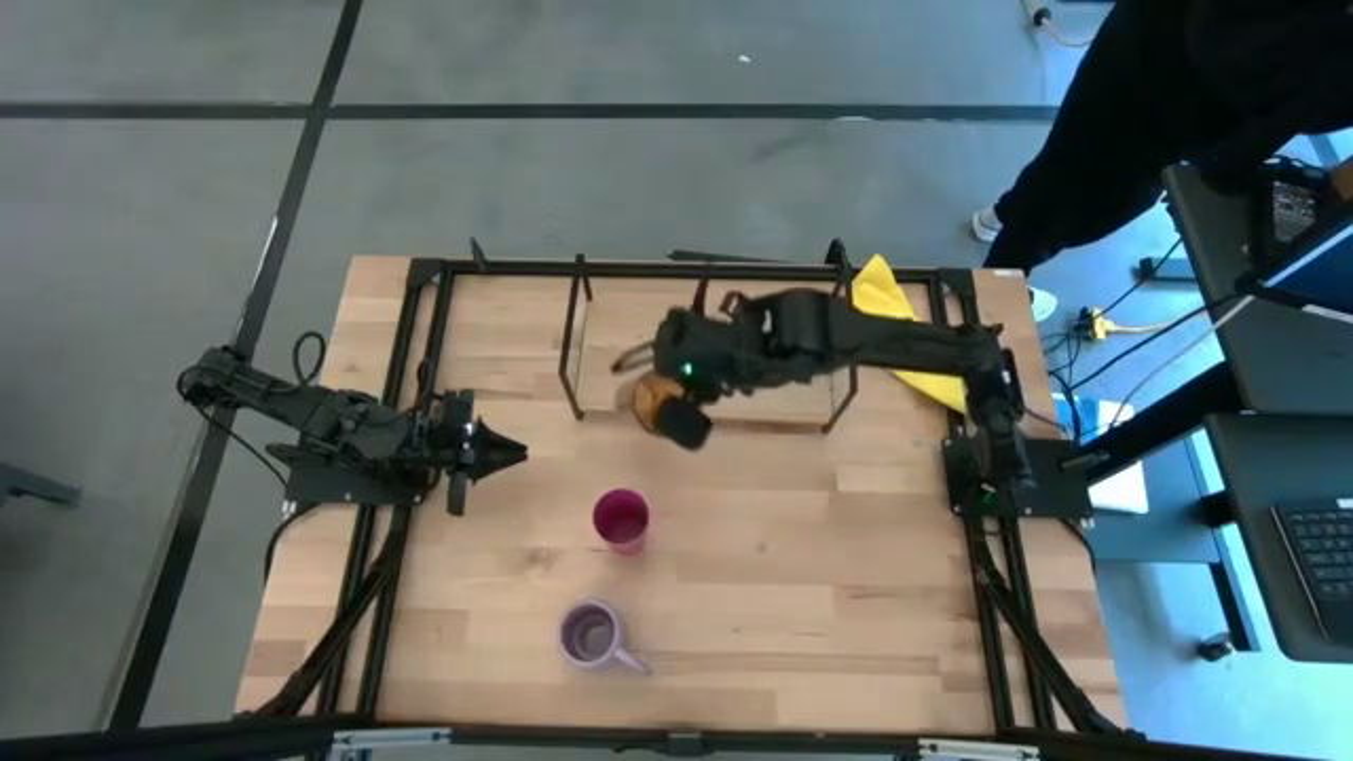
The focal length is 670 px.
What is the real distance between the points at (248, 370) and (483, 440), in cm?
31.2
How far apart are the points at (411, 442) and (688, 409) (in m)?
0.375
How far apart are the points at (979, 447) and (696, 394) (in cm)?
43.7
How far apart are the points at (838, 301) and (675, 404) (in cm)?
21.1
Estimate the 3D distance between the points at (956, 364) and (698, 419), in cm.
26.6
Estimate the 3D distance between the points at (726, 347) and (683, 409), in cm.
12.6
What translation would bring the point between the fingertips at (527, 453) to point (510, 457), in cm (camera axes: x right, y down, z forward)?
-1.8, 0.3, -2.3
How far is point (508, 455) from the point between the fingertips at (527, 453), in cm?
3.0
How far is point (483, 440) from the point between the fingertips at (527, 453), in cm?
6.2
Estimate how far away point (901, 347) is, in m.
0.616
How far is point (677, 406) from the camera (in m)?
0.723
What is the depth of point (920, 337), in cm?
62.7
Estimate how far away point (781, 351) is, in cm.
59.9
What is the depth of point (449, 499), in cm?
82.2
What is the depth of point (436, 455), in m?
0.865
